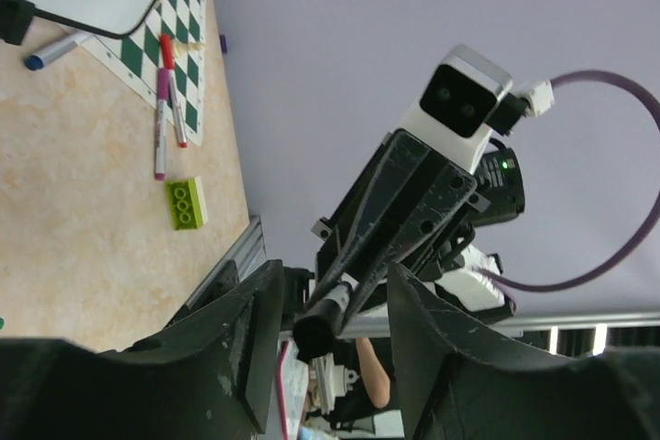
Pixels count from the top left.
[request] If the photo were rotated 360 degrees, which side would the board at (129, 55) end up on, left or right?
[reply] left
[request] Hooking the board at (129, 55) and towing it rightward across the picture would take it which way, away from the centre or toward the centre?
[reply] toward the centre
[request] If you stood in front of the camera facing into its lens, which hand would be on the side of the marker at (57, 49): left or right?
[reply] right
